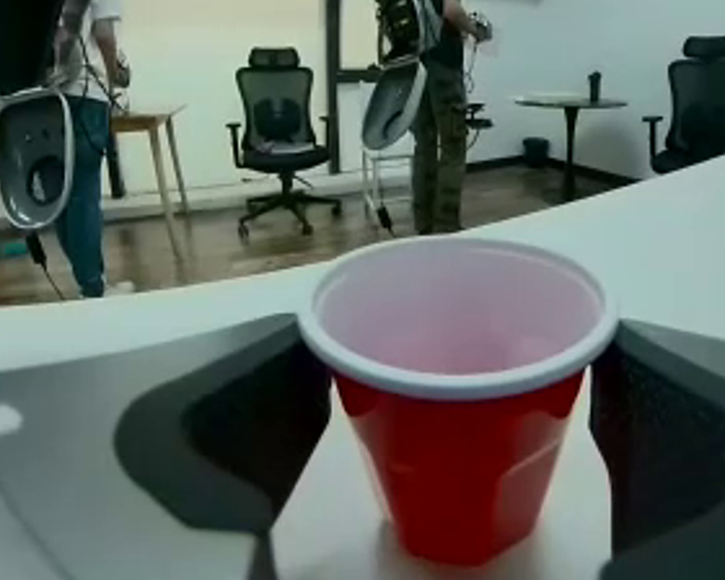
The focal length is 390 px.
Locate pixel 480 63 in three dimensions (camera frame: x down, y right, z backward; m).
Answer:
(-1.973, 0.995, -2.979)

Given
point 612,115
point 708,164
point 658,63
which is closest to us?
point 708,164

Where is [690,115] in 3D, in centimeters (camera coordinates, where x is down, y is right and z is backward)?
(-91.4, 194.3, -166.4)

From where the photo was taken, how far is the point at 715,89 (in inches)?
58.03

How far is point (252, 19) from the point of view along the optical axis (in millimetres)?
2648

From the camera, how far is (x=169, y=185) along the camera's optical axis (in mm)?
2994

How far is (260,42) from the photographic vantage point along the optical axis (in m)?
2.757

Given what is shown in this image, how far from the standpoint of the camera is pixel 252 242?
236.5 centimetres

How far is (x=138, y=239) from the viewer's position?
2470 millimetres

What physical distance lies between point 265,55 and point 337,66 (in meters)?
0.690

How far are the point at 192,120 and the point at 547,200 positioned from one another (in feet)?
9.058

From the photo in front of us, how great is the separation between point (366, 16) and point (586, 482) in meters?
3.556

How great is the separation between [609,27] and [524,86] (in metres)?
1.081

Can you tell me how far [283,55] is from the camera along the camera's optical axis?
2.553 m

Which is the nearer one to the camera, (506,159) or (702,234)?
(702,234)

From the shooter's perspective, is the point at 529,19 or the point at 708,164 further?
the point at 529,19

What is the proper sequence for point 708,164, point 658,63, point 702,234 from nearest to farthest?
1. point 702,234
2. point 708,164
3. point 658,63

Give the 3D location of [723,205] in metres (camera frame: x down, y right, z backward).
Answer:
(-0.064, 0.407, -0.330)

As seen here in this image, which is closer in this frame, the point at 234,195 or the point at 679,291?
the point at 679,291

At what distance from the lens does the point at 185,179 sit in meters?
3.062

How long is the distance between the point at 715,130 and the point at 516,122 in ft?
6.562

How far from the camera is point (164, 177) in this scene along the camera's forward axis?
199.8cm

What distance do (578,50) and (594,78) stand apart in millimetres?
649
